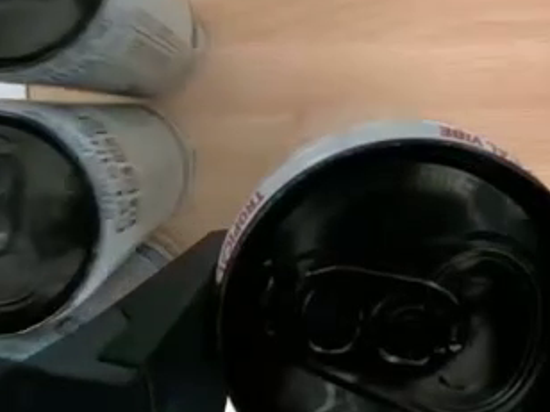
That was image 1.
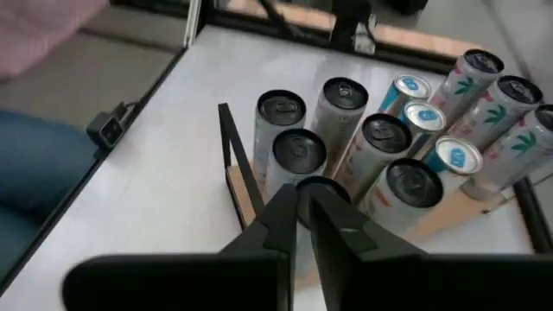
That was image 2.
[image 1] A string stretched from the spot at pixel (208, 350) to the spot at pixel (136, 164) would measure 10.8 cm.
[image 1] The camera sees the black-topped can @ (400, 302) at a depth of 8.2 cm.
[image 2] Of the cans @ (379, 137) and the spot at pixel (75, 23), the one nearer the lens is the cans @ (379, 137).
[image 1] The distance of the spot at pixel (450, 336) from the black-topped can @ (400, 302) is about 0.9 cm.
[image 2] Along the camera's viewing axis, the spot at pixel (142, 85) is 169.2 cm out.
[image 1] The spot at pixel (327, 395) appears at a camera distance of 8.4 cm.
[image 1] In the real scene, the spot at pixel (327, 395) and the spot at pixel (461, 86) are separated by 23.4 cm, point to point.
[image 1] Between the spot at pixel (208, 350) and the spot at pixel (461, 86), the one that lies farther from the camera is the spot at pixel (461, 86).
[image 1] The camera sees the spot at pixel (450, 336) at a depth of 8.2 cm.
